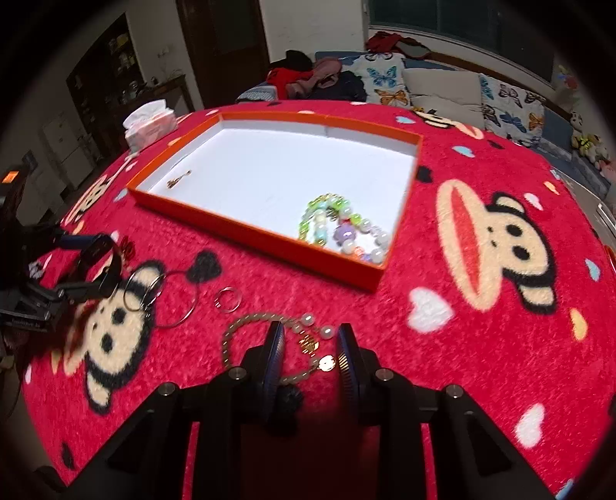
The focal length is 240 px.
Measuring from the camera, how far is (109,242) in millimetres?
187

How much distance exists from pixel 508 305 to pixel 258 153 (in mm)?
293

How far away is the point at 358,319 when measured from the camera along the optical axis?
0.137m

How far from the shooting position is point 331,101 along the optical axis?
0.369 metres

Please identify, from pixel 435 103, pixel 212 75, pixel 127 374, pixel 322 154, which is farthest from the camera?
pixel 212 75

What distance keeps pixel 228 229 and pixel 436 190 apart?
19.2cm

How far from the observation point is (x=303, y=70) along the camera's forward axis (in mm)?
1097

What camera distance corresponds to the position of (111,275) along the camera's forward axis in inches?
5.98

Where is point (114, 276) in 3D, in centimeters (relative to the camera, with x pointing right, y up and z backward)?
(-17.2, -1.0, -15.7)

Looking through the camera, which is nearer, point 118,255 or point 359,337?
point 359,337

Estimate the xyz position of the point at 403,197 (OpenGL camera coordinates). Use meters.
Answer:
(0.083, 0.060, -0.192)

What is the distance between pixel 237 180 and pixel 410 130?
0.819 feet

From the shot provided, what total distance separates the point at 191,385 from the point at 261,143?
27.7 cm

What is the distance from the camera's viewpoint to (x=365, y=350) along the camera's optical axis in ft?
0.325

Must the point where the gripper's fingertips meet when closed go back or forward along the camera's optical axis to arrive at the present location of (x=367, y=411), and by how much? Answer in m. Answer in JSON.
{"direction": "back", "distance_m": 0.064}

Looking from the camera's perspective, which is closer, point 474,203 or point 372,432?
point 372,432

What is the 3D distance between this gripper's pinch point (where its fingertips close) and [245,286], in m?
0.057

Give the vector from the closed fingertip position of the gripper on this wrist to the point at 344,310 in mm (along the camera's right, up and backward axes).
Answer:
(21, 9, -13)

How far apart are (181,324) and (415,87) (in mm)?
1782

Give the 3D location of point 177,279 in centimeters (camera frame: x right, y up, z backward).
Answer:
(-10.3, -1.1, -16.4)

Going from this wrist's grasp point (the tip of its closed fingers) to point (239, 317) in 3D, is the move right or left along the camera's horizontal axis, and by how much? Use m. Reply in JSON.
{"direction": "left", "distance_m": 0.046}

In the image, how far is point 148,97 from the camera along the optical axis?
4.509 ft

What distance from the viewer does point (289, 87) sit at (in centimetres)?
108.9

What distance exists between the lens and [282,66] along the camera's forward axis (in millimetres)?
1078

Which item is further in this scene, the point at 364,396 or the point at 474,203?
the point at 474,203

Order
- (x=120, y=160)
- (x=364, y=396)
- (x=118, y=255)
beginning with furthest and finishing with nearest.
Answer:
(x=120, y=160) > (x=118, y=255) > (x=364, y=396)

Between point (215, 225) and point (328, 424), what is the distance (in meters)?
0.156
